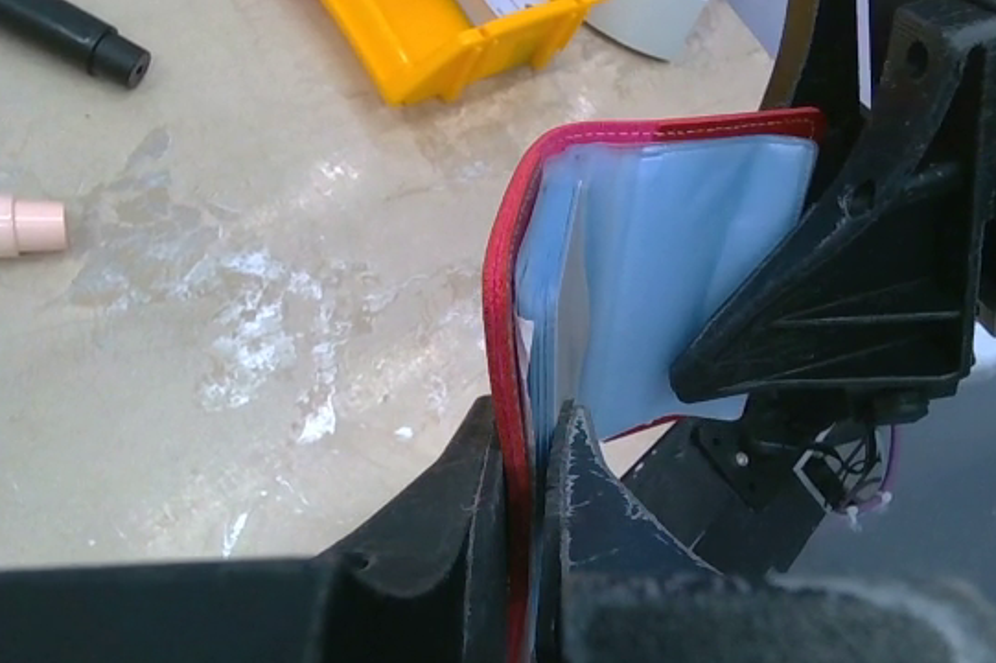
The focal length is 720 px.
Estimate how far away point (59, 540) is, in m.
0.327
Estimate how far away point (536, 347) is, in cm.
11.5
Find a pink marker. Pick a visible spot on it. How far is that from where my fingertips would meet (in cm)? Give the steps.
Where the fingertips would meet: at (533, 415), depth ≈ 14.8 cm
Pink marker: at (11, 227), depth ≈ 34.1 cm
Forward = object depth − fingertip depth = 34.1 − 14.8 = 19.3 cm
Right of the fingertips ≈ -26.2 cm
Down from the fingertips ≈ -5.8 cm
Straight-line distance = √(forward² + right² + down²) = √(19.3² + (-26.2)² + (-5.8)²) = 33.1 cm
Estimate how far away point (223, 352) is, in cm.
38.8
